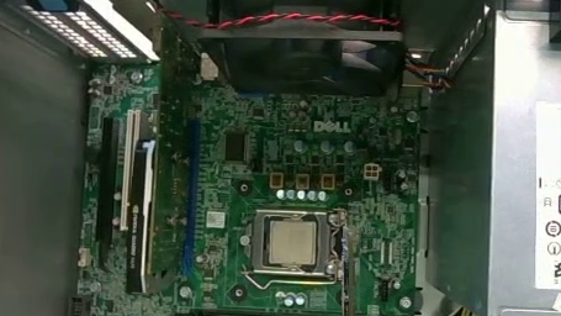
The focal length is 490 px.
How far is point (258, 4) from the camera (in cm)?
21.2
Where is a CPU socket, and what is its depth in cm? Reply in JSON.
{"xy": [290, 245], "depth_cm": 34.3}
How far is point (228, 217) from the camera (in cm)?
35.1
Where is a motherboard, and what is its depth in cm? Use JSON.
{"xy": [225, 195], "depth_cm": 35.2}
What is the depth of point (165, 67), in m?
0.294
